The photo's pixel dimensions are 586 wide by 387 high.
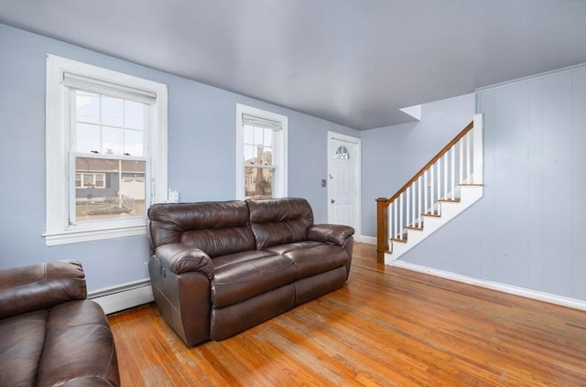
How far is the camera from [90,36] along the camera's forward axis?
2047 millimetres

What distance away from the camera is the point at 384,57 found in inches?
93.0

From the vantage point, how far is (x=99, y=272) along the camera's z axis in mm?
2326

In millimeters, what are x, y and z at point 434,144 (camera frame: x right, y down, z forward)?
(2421, -846, 4414)

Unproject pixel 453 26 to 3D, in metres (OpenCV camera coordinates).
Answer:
(1.19, -1.24, 1.92)

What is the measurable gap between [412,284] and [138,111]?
3.62 meters

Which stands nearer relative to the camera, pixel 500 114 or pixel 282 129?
pixel 500 114

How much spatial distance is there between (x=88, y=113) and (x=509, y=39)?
366cm

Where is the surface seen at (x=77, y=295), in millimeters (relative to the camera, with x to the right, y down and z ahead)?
(-1241, 590, 1484)

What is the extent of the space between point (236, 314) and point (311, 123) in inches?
128

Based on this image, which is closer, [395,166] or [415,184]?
[415,184]

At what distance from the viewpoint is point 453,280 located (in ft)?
10.8

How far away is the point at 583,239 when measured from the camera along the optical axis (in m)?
2.54

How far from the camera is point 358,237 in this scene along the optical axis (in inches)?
213

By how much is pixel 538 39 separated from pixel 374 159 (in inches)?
125

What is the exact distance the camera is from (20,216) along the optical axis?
1982 millimetres

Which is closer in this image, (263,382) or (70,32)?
(263,382)

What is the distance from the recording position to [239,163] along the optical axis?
130 inches

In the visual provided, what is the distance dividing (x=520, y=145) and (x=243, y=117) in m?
3.28

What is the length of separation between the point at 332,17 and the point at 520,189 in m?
2.79

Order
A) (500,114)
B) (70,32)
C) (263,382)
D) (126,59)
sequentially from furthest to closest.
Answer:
(500,114) → (126,59) → (70,32) → (263,382)

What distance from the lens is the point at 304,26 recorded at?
6.21 feet

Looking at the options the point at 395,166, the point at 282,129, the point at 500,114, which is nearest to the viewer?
the point at 500,114
